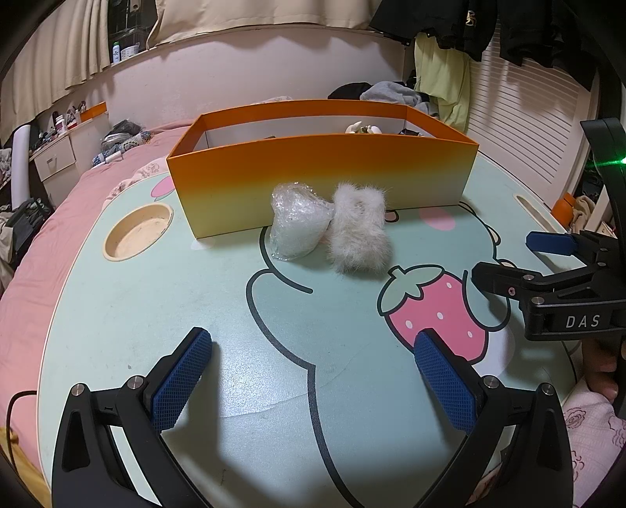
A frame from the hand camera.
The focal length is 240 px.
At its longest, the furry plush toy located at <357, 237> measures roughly 49 mm.
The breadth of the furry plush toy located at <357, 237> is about 30 mm.
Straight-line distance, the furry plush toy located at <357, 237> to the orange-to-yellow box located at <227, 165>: 87 mm.
